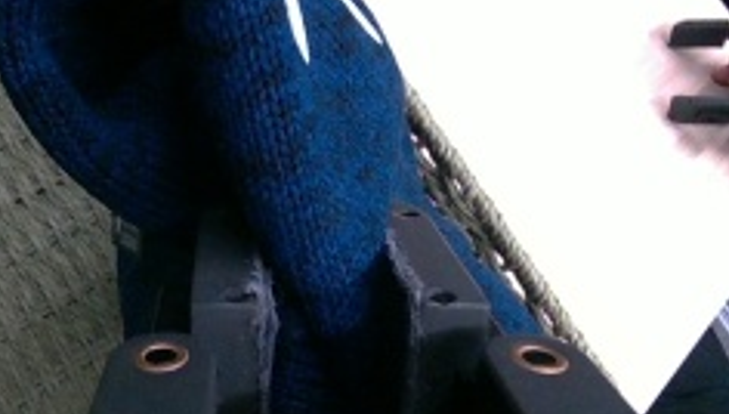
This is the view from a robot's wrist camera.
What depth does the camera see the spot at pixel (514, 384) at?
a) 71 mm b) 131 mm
a
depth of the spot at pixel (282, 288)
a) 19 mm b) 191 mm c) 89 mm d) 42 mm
c
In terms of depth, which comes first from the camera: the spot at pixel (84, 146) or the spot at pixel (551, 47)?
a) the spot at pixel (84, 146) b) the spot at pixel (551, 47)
a
